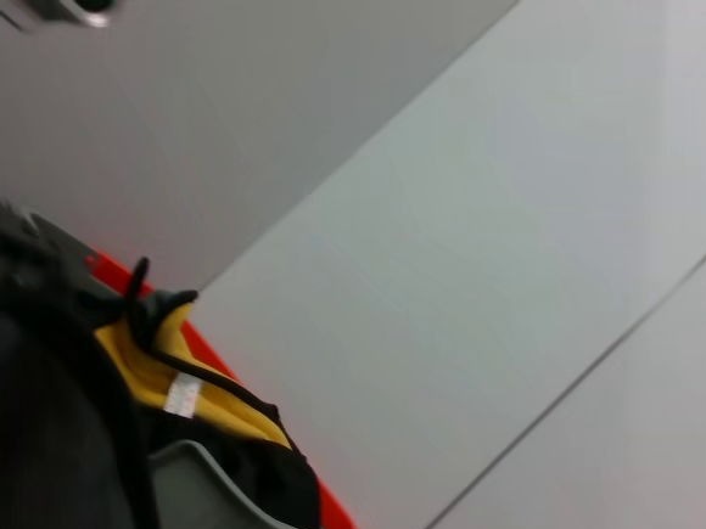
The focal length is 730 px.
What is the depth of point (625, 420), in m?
0.634
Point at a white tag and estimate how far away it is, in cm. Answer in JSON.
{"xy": [185, 388], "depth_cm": 55.5}
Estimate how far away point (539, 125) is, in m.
0.790
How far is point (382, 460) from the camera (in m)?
0.688
